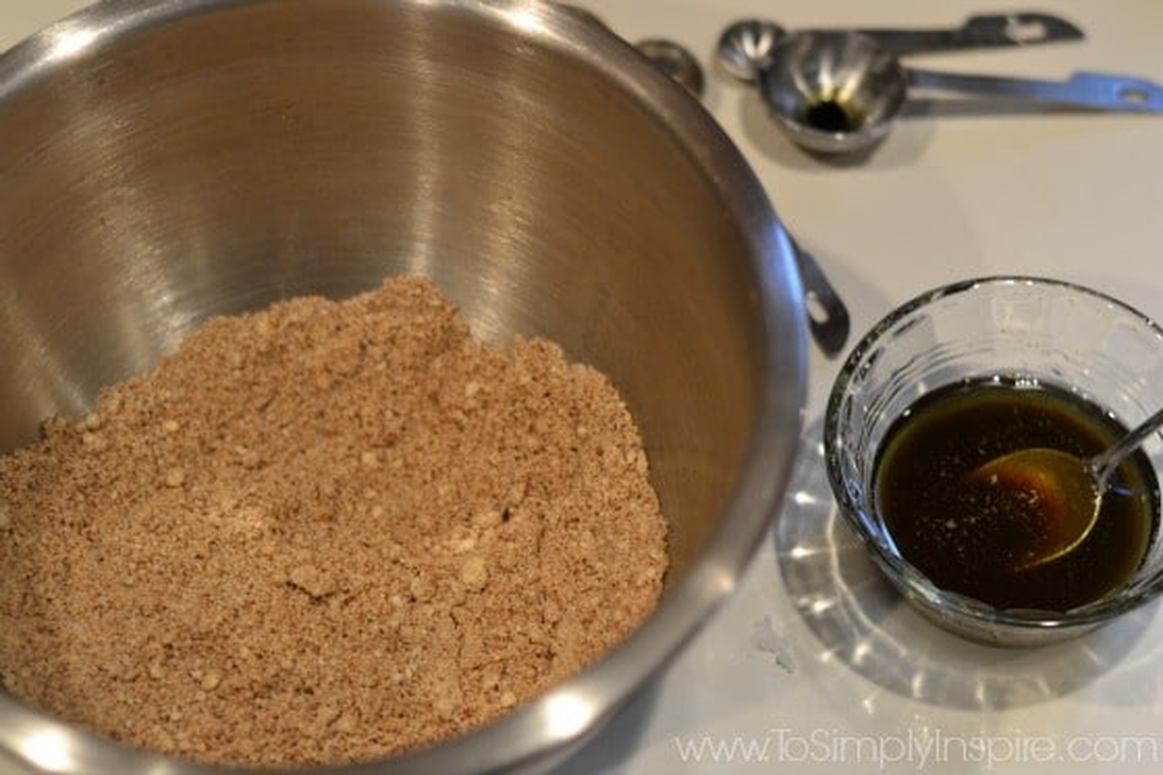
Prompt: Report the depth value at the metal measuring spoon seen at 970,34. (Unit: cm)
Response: 66.9 cm

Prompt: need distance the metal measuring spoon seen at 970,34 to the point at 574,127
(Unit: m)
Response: 0.174 m

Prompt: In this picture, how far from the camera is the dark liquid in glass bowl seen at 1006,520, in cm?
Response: 55.0 cm

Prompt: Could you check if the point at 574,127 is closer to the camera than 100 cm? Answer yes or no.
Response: Yes

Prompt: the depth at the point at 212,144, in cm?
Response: 57.5 cm

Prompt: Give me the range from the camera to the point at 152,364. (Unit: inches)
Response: 23.3 in

